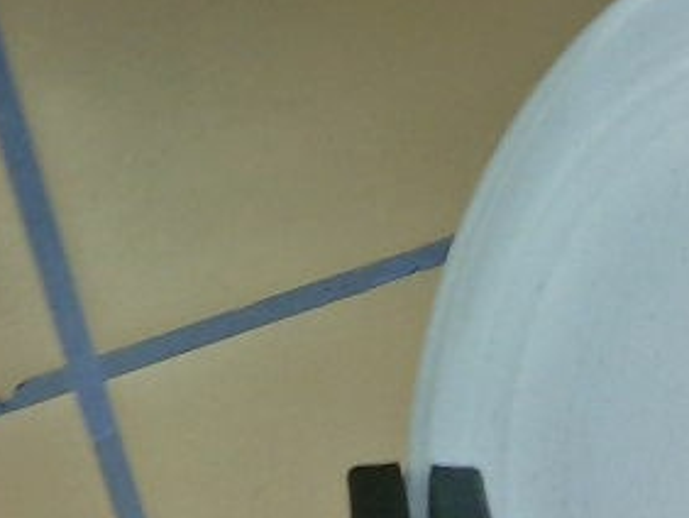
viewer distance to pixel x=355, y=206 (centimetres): 39.2
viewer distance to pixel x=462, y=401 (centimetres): 20.2
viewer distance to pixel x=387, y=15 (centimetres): 36.8
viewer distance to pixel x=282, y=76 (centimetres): 36.5
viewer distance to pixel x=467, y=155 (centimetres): 39.8
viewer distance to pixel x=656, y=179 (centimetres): 21.3
